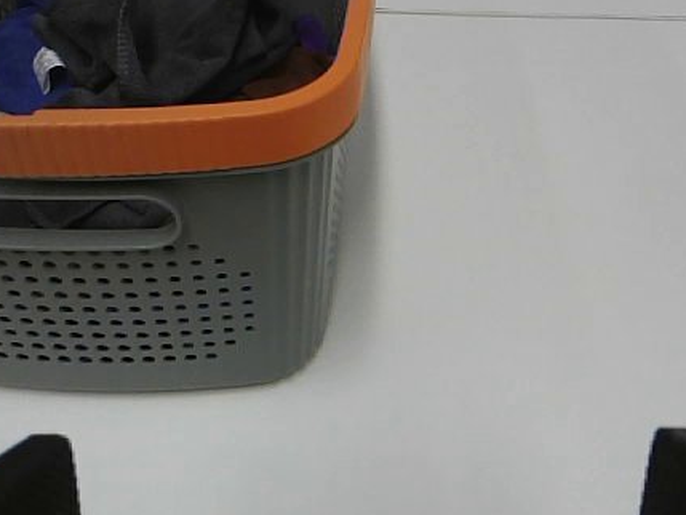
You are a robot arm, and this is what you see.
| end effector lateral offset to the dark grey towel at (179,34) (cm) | left 10.1 |
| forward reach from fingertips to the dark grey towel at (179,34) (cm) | 38.9 |
